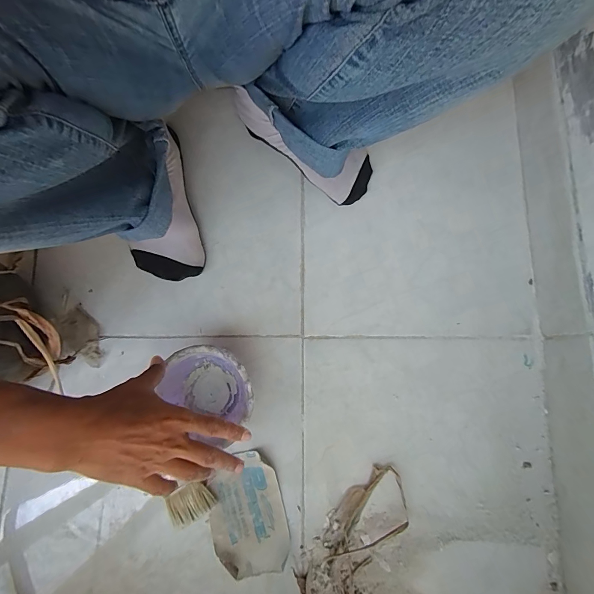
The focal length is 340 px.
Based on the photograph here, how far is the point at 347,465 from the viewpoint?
452 mm

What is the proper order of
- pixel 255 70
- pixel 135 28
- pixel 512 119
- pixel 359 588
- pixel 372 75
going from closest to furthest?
pixel 372 75
pixel 135 28
pixel 255 70
pixel 359 588
pixel 512 119

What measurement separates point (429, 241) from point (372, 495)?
1.177 ft

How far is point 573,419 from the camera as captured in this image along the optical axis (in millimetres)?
422

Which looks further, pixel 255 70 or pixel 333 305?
pixel 333 305

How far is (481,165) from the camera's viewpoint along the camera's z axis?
0.542 meters

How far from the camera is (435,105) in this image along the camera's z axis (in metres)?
0.253

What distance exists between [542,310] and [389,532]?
0.359 meters

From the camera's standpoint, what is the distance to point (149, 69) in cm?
32.2

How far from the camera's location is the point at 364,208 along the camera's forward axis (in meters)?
0.514

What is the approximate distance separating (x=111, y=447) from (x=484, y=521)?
1.482 ft

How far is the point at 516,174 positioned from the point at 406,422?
0.407 m

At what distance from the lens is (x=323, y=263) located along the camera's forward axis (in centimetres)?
50.3

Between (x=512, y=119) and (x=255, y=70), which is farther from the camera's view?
(x=512, y=119)

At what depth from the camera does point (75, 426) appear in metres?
0.280

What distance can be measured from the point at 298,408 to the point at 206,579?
0.238 m

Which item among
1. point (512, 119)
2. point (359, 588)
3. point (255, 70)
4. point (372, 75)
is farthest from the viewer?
point (512, 119)

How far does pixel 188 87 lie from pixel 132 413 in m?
0.351

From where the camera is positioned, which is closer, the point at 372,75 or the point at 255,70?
the point at 372,75

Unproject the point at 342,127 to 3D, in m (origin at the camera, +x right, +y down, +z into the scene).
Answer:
(0.046, -0.171, 0.345)

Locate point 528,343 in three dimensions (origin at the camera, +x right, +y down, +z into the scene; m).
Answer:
(0.322, 0.065, 0.475)

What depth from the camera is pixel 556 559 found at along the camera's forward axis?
424 millimetres

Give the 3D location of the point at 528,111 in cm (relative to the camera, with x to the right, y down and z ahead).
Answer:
(34.9, -28.0, 51.6)
